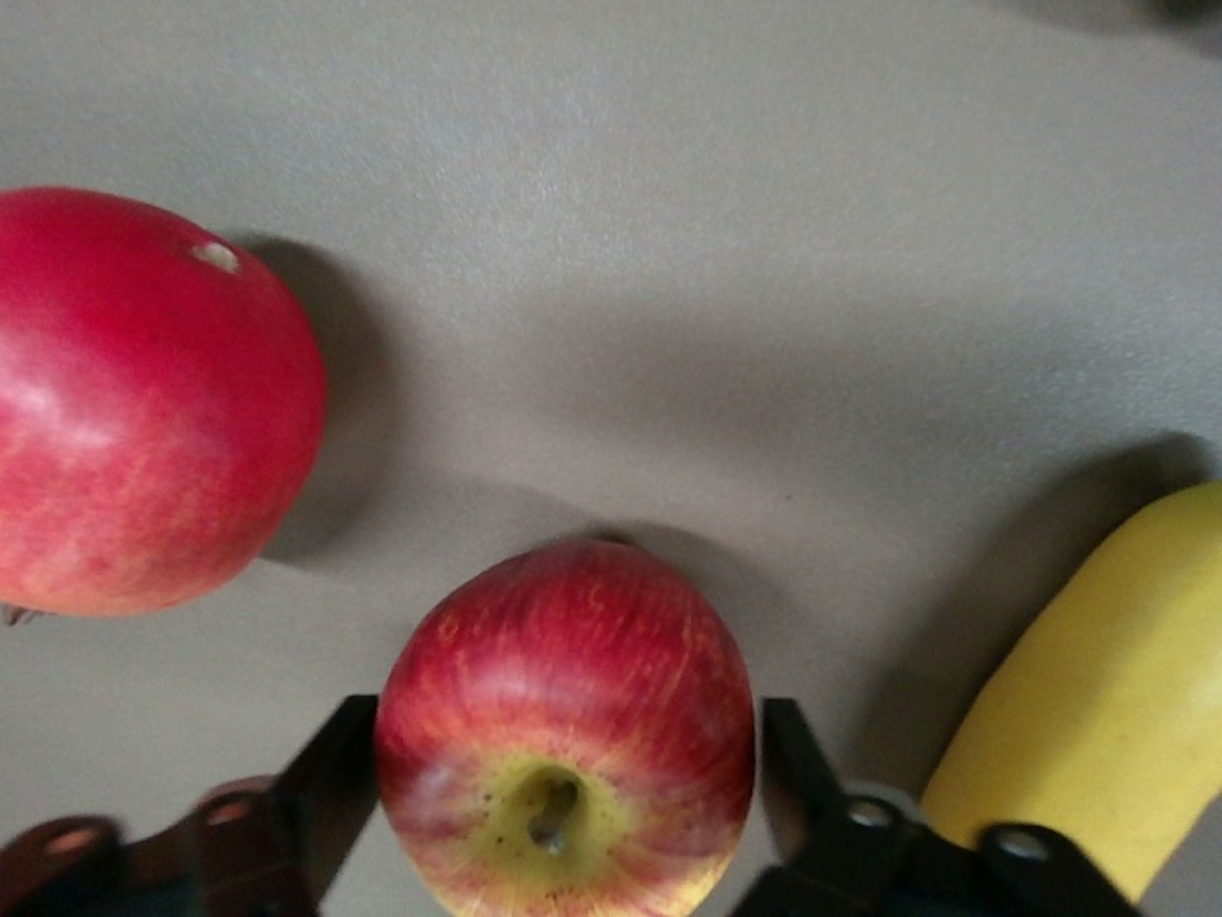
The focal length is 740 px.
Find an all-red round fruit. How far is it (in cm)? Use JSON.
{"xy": [163, 390], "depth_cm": 11.6}
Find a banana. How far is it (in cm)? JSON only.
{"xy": [1089, 740], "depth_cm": 13.8}
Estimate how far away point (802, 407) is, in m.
0.17
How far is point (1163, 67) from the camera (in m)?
0.14
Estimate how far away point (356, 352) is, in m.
0.17
